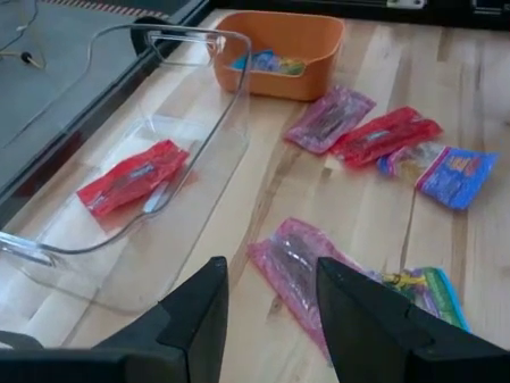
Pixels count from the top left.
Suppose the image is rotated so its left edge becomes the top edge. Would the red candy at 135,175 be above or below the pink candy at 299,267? Above
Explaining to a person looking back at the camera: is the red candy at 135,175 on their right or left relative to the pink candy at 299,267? Right
